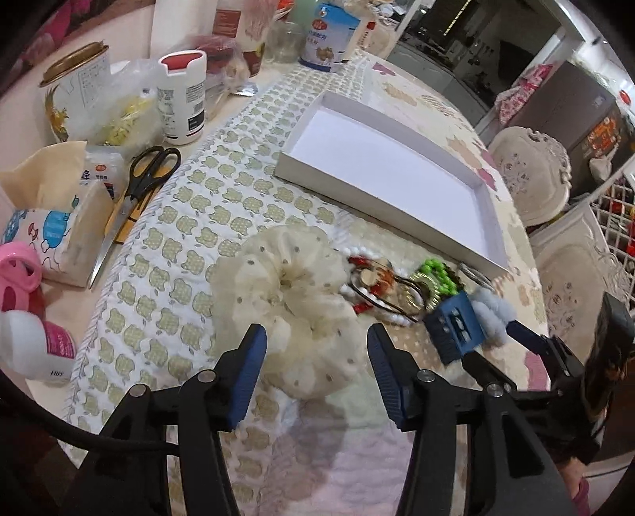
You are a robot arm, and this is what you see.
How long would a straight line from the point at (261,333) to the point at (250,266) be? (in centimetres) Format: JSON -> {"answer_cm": 5.8}
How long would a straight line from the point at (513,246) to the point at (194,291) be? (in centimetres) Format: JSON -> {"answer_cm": 53.9}
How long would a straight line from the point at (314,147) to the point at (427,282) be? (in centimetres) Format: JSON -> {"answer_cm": 21.0}
